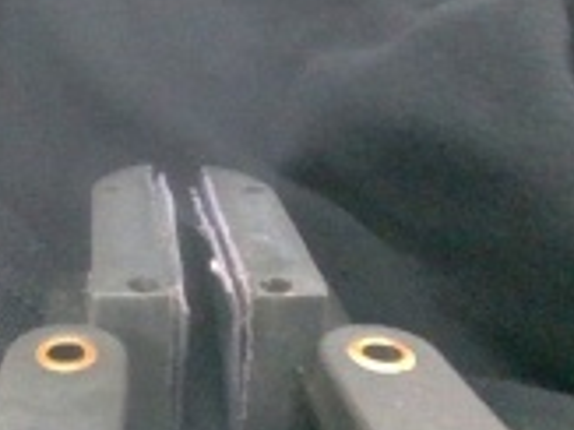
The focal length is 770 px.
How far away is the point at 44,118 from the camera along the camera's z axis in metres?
0.185

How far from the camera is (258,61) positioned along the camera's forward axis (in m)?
0.200

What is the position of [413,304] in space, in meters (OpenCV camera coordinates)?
(0.024, 0.018, 0.165)

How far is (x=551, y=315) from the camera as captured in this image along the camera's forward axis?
15.3cm

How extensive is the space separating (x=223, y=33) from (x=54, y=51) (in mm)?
46

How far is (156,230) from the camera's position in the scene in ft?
0.322

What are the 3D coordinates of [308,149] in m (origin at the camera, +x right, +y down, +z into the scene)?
(0.004, -0.015, 0.181)

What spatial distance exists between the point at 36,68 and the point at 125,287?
0.130m

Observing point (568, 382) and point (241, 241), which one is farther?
point (568, 382)

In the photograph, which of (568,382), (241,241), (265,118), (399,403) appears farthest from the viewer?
(265,118)

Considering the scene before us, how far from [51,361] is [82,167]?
0.366 feet

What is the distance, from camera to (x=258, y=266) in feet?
0.293

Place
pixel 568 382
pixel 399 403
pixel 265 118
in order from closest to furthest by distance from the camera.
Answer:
pixel 399 403, pixel 568 382, pixel 265 118

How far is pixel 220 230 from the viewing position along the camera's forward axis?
10.5cm

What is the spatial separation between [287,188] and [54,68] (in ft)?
0.230

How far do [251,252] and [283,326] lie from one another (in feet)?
0.040

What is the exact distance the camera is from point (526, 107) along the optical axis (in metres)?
0.174

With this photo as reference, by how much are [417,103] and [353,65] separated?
0.020m

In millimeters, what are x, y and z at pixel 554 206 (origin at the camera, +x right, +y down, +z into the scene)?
(48, -2, 156)

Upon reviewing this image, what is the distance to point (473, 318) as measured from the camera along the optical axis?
16.3cm

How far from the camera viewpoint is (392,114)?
6.99 inches

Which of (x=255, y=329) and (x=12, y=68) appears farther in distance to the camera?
(x=12, y=68)
